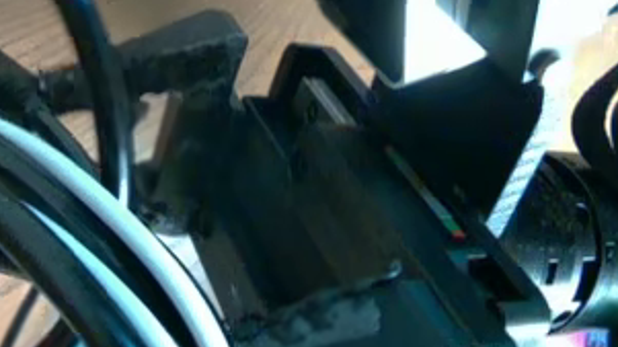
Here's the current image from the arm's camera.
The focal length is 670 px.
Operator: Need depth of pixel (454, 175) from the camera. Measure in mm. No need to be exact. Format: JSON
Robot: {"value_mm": 143}
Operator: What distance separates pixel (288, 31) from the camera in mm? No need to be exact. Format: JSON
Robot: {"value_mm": 575}
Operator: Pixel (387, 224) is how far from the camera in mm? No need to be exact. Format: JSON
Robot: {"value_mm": 123}
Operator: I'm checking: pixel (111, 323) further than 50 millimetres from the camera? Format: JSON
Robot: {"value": true}
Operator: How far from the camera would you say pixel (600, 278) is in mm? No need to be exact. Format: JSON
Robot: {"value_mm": 175}
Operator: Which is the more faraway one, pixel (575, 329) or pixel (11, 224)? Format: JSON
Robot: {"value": "pixel (575, 329)"}
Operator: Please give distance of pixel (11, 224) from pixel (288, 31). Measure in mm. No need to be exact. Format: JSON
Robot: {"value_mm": 522}
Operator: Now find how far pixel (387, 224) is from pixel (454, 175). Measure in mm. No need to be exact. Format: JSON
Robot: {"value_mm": 27}
